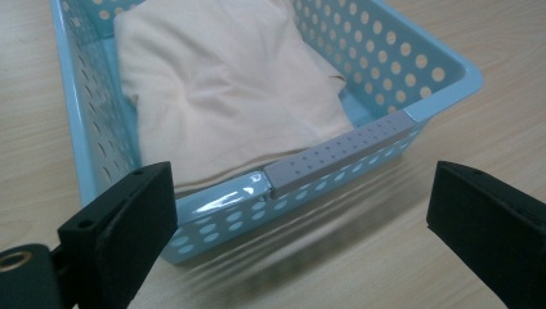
### Would you mind estimating how wide the grey dimpled grip strip near (313,164) is?
13 mm.

### ok so the basket near (408,76) and the grey dimpled grip strip near (313,164), which one is further away from the camera in this shot
The basket.

### How far would I have to move to get from the grey dimpled grip strip near (313,164) to the basket near (408,76) in a straight line?
129 mm.

### Give the depth of the white cloth near (229,90) relative to the camera.
218 mm.

